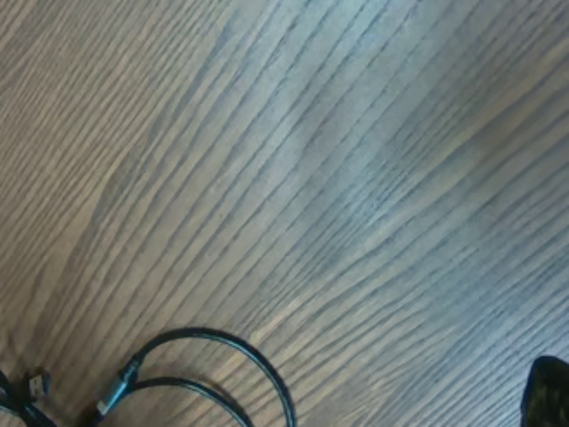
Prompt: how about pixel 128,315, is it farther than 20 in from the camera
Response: Nope.

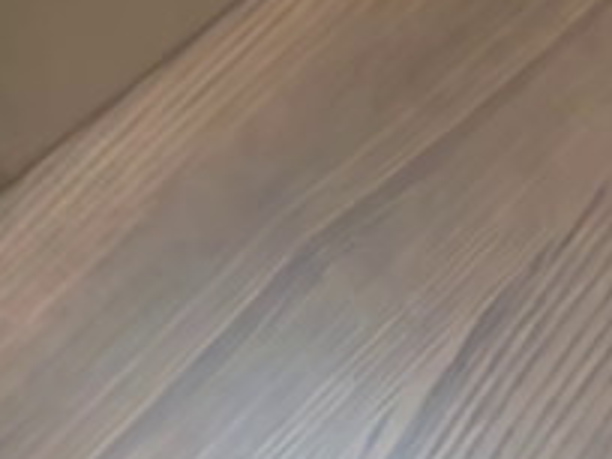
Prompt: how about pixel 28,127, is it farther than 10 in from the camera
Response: Yep.

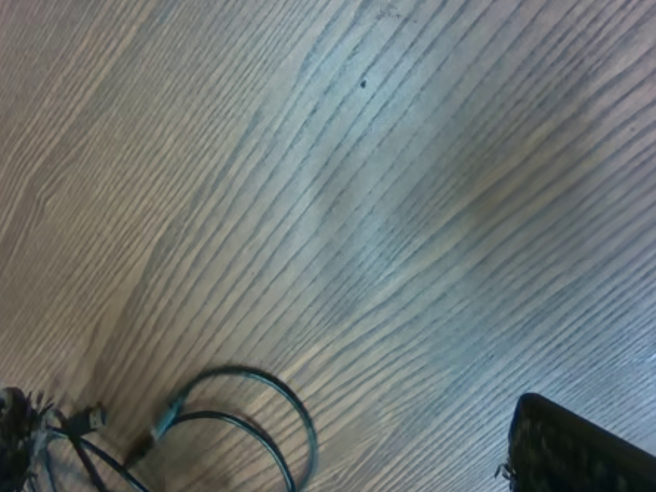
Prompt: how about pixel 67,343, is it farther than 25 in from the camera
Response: Nope.

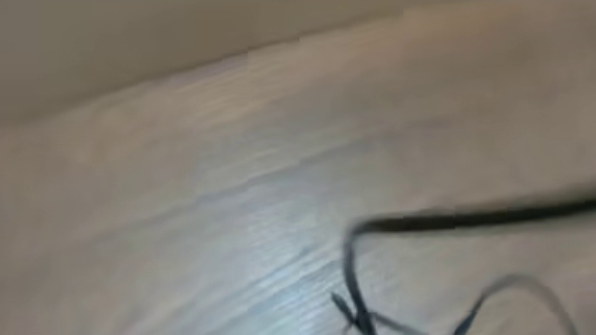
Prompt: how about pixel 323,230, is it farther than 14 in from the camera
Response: Yep.

